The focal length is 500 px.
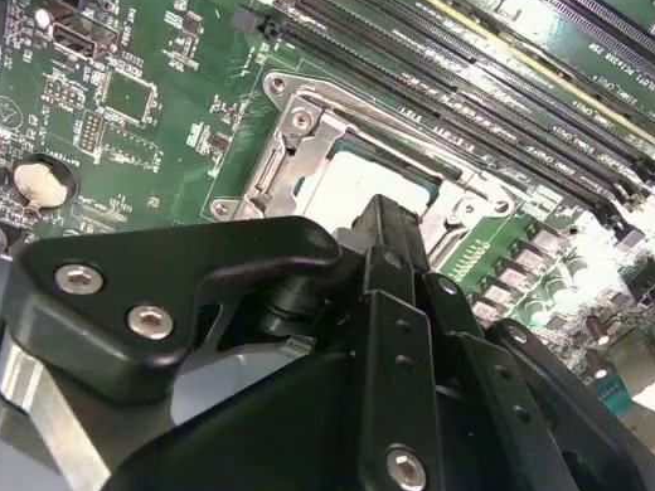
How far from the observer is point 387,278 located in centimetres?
11.2

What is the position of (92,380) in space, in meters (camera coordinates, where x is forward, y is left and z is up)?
(0.069, 0.032, -0.019)

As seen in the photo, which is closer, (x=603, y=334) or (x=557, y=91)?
(x=557, y=91)

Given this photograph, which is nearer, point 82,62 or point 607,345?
point 82,62

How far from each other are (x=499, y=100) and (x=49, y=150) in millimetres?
169

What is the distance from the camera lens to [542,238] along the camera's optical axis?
7.50 inches

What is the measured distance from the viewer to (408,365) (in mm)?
82

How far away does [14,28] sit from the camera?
0.17 metres

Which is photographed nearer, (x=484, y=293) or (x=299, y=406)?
(x=299, y=406)

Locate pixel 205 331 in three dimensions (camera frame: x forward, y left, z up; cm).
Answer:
(9.4, 2.2, -1.6)

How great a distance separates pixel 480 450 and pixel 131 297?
0.195 feet

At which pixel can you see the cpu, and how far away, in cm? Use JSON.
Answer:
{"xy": [362, 184], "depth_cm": 18.4}

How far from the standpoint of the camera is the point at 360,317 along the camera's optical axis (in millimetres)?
95

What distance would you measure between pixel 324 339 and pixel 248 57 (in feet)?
0.35

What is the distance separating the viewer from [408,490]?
6.0 cm

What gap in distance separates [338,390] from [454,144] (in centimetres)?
12.3

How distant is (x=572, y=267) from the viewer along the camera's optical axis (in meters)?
0.20

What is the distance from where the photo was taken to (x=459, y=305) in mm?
118
